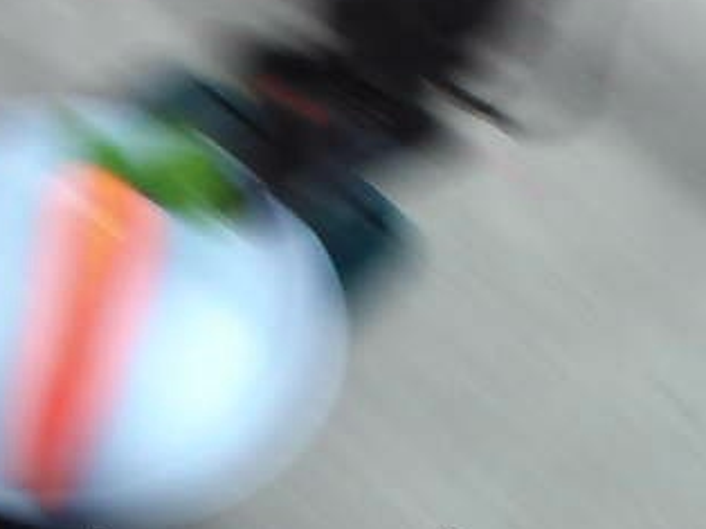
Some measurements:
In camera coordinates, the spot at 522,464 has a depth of 438 mm.
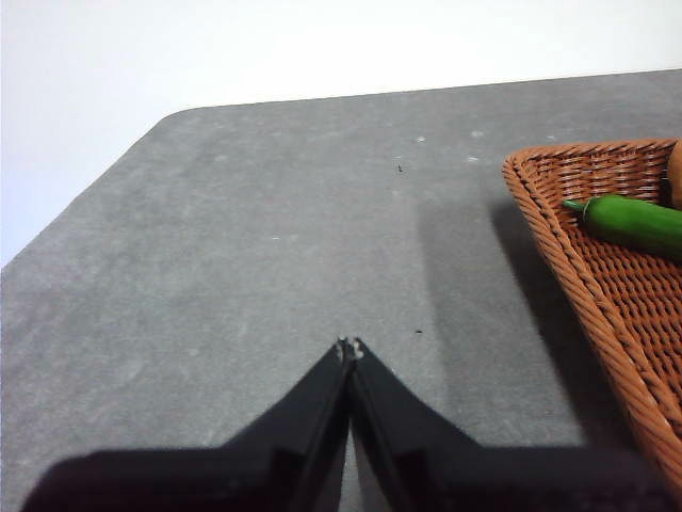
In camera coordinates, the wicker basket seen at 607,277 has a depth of 312 mm.
